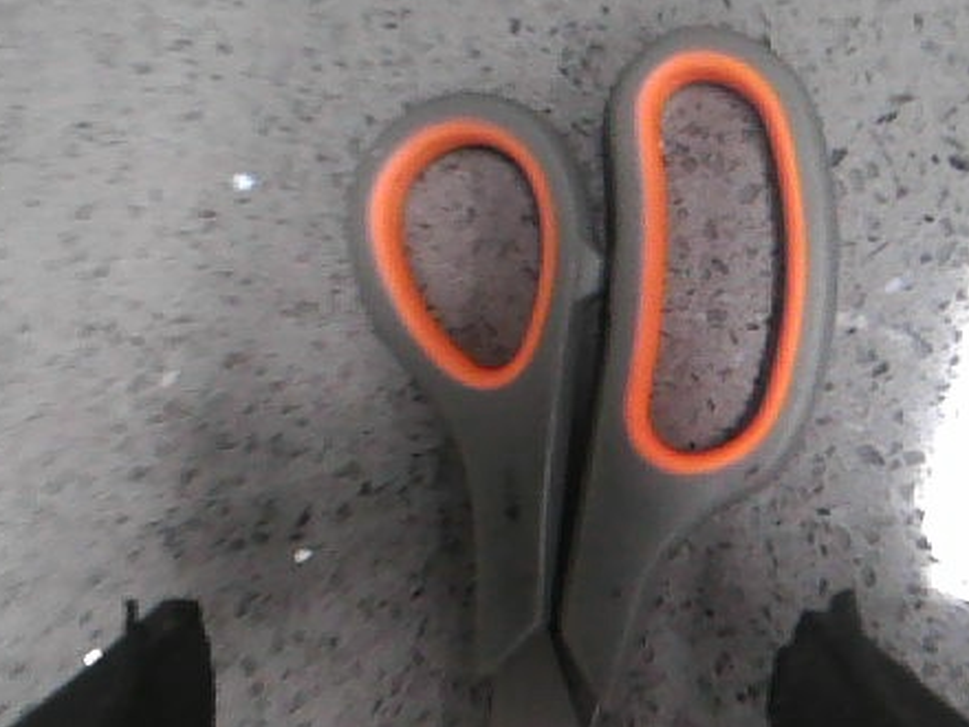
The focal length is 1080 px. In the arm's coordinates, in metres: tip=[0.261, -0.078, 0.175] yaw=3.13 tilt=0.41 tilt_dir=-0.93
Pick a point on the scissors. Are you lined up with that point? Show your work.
Scissors: at (578, 490)
Where the gripper would land: (577, 579)
Gap right in the picture ≈ -0.001 m
Gap up in the picture ≈ 0.013 m
Picture right, in the arm's axes = (cos(yaw), sin(yaw)) = (cos(3.13), sin(3.13)) = (-1.000, 0.012)
Picture up, in the arm's axes = (-sin(yaw), cos(yaw)) = (-0.012, -1.000)
Move = gap right * picture right + gap up * picture up = -0.001 * (-1.000, 0.012) + 0.013 * (-0.012, -1.000) = (0.001, -0.013) m
New position = tip + move = (0.261, -0.078) + (0.001, -0.013) = (0.262, -0.091) m
Length of the move = sqrt(0.001^2 + (-0.013)^2) = 0.013 m
Lined up (within 0.02 m)? 0.013 < 0.02, so yes
